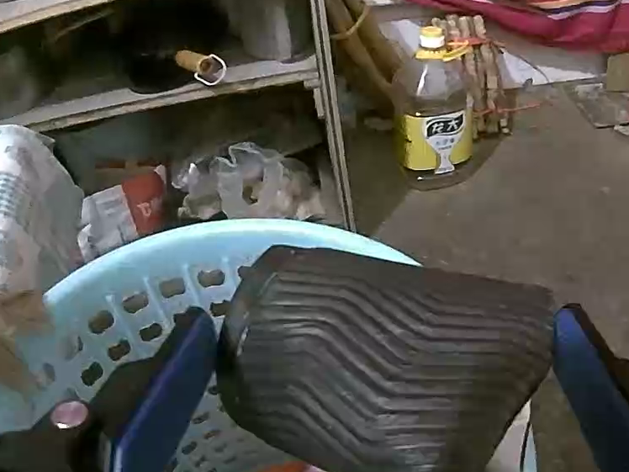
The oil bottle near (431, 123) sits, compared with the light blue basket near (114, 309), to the right in the photo.
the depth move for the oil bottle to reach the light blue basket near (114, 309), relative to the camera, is closer
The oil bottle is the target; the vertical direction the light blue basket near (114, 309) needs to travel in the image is up.
